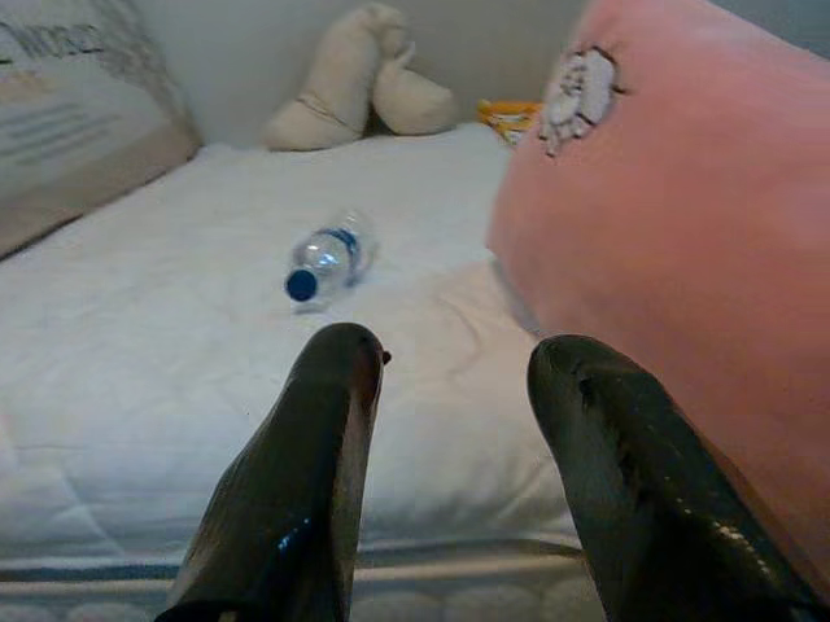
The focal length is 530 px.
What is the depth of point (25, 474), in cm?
38.7
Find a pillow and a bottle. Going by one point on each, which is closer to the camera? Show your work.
Pillow: pixel (662, 223), depth ~ 28.9 cm
Bottle: pixel (332, 258), depth ~ 53.4 cm
Compare the depths: 28.9 < 53.4
Closer: pillow
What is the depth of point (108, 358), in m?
0.479
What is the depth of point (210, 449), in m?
0.387
